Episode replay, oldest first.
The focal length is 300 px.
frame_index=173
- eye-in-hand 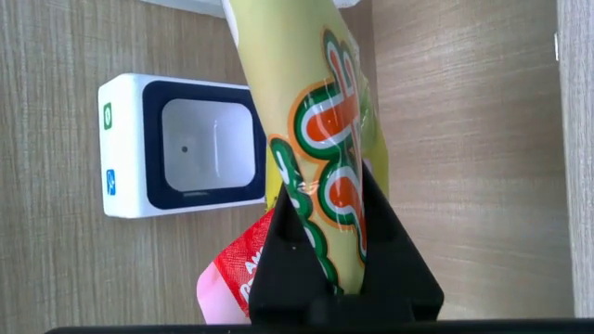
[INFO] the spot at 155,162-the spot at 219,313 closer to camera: the spot at 219,313
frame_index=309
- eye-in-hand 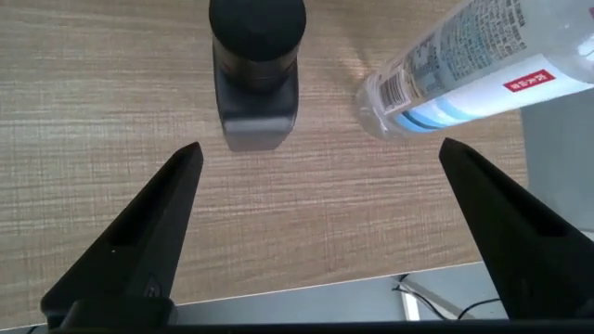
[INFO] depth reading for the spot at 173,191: 9.5 cm
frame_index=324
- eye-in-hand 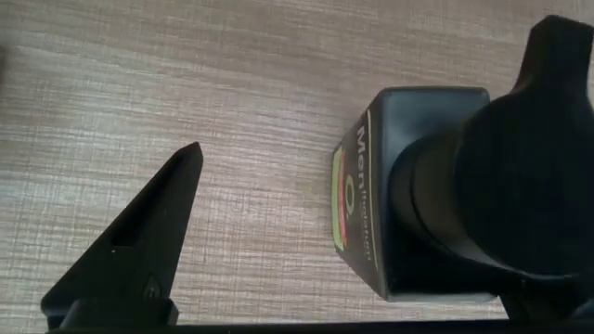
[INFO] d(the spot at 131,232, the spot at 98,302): 2.2 cm
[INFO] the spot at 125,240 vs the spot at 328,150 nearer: the spot at 125,240
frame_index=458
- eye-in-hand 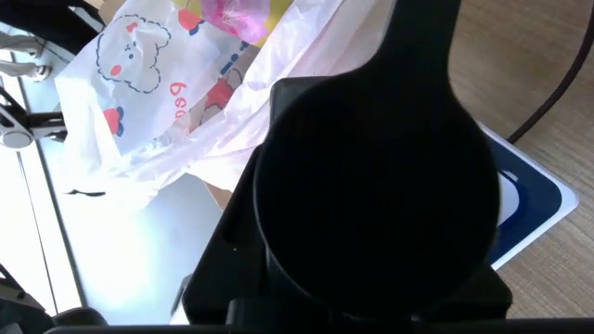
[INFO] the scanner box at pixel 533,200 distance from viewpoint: 18.3 cm
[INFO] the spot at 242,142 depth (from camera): 26.1 cm
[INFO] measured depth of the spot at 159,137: 33.8 cm
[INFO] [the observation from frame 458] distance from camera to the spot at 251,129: 24.9 cm
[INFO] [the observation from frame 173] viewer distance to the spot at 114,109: 20.4 cm
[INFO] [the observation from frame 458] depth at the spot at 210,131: 23.4 cm
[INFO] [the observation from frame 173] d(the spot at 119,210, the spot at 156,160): 4.3 cm
